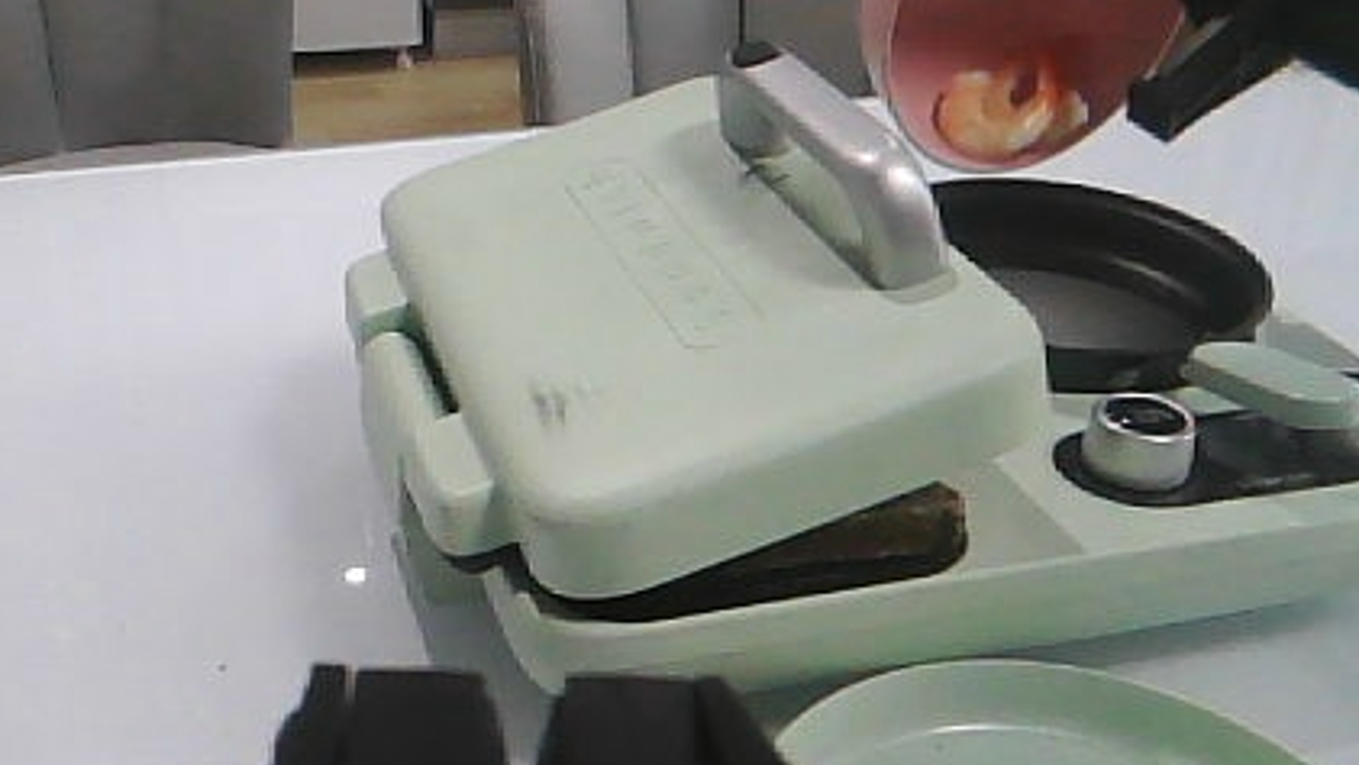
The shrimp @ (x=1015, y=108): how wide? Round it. I'd estimate 3 cm.
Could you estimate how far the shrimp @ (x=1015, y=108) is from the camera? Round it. Maybe 62 cm.
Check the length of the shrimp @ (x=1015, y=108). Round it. 6 cm, roughly.
